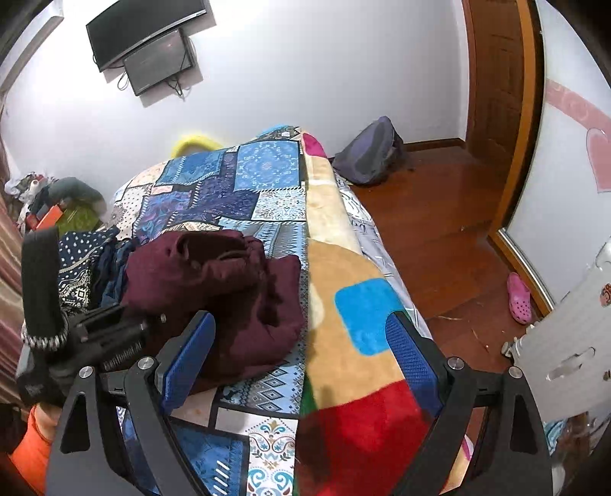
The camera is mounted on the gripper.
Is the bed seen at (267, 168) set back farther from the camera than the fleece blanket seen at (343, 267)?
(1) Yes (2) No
(1) Yes

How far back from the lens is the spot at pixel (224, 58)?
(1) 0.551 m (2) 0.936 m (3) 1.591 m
(2) 0.936 m

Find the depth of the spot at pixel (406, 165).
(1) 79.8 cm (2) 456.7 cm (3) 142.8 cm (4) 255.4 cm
(3) 142.8 cm

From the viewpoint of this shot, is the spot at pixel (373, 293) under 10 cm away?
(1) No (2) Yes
(1) No

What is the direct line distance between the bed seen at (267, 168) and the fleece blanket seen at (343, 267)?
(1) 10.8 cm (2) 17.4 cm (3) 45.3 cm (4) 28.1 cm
(3) 45.3 cm

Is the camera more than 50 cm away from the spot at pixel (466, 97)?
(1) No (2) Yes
(2) Yes

